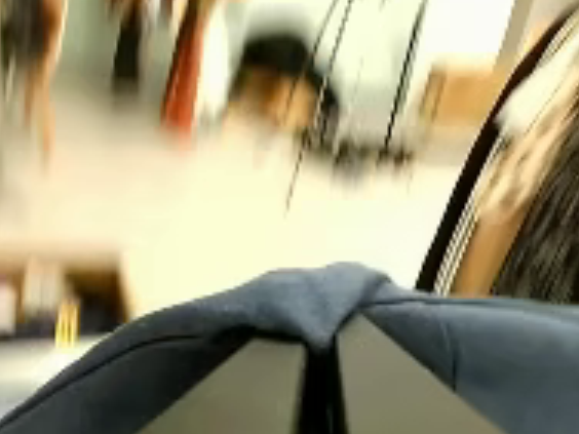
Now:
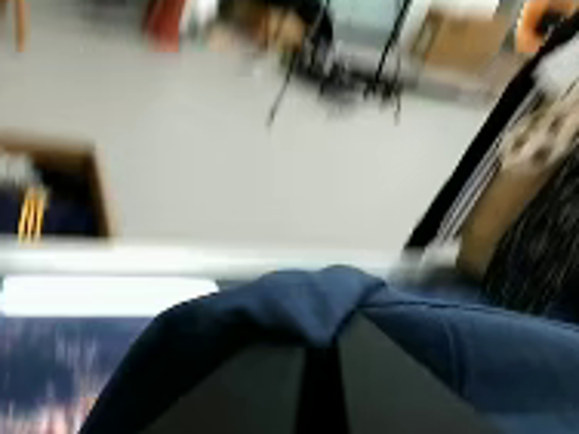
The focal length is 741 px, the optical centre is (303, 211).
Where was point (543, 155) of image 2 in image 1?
[511, 198]
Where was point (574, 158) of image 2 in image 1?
[539, 201]
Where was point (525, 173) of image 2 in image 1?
[497, 219]
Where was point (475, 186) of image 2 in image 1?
[457, 239]
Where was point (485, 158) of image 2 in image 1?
[460, 213]
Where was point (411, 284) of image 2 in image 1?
hidden
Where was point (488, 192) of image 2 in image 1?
[468, 243]
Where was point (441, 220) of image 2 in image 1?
[432, 275]
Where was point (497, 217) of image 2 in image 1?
[481, 265]
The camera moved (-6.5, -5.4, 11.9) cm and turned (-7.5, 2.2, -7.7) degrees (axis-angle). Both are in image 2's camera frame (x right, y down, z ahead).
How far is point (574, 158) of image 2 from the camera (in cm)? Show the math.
Same point in image 1: (539, 201)
Lens distortion: small
Corrected for the turn = (539, 201) rotated by (7.5, -2.2, 7.7) degrees = (515, 134)
Disparity in x = 515 - 574 = -59 px
Pixels from centre = 515 - 303 = 212 px
Depth = (focal length * move right - pixels from centre * move ahead) / disparity = (741 * (-6.5) - 212 * 11.9) / (-59) = (-4816.5 - 2522.8) / (-59) = -7339.3 / (-59) = 124.4 cm
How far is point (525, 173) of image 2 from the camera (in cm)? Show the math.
Same point in image 1: (497, 219)
Lens distortion: small
Corrected for the turn = (497, 219) rotated by (7.5, -2.2, 7.7) degrees = (472, 146)
Disparity in x = 472 - 525 = -53 px
Pixels from centre = 472 - 303 = 169 px
Depth = (focal length * move right - pixels from centre * move ahead) / disparity = (741 * (-6.5) - 169 * 11.9) / (-53) = (-4816.5 - 2011.1) / (-53) = -6827.6 / (-53) = 128.8 cm
